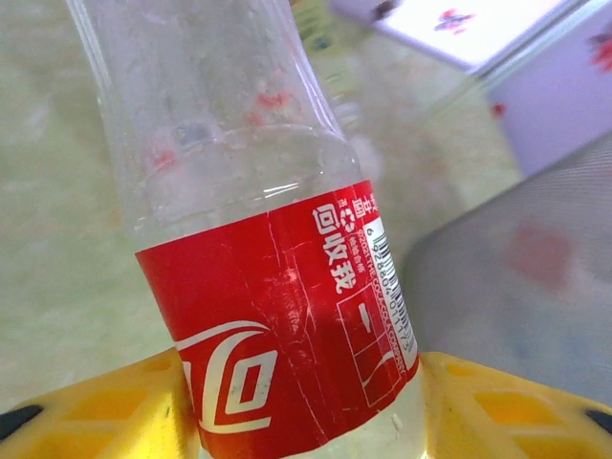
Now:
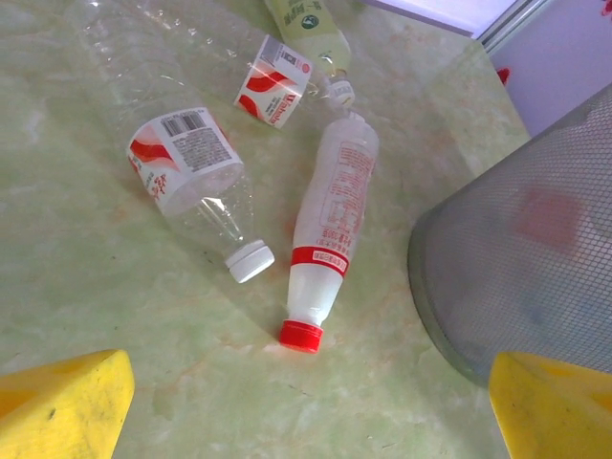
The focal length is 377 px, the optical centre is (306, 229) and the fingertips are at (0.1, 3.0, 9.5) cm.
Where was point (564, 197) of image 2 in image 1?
[557, 236]
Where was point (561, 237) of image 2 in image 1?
[553, 274]
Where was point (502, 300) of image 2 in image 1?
[488, 334]
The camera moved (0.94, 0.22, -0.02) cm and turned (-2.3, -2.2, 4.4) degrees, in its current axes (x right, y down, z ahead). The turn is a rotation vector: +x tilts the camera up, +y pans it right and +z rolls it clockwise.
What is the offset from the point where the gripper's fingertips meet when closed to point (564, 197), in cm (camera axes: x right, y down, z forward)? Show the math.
Match in image 1: (557, 236)
Lens distortion: small
Corrected for the turn = (557, 236) rotated by (2.3, 2.2, -4.4) degrees = (578, 200)
Disparity in x = 578 - 564 = 14 px
Pixels from centre = 578 - 306 = 272 px
Depth = (focal length · move right - pixels from centre · move ahead) / disparity = (377 · 0.94 - 272 · (-0.02)) / 14 = (354.38 - (-5.44)) / 14 = 359.82 / 14 = 25.7 cm
Right of the camera ≈ 17.9 cm
Down from the camera ≈ -2.2 cm
From the fingertips = (right, down, depth) - fingertips = (17.9, -2.2, 25.7) - (0.1, 3.0, 9.5) = (17.8, -5.2, 16.2) cm
Would the fingertips close on that exact spot? no
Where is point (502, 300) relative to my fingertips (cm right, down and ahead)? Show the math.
Match in image 1: (488, 334)
Lens distortion: small
Corrected for the turn = (488, 334) rotated by (2.3, 2.2, -4.4) degrees = (511, 305)
Disparity in x = 511 - 502 = 9 px, too small to triangulate
Estimated depth ≈ 29.8 cm
Right of the camera ≈ 15.7 cm
Down from the camera ≈ 5.7 cm
From the fingertips = (right, down, depth) - fingertips = (15.7, 5.7, 29.8) - (0.1, 3.0, 9.5) = (15.6, 2.7, 20.3) cm
Would the fingertips close on that exact spot? no
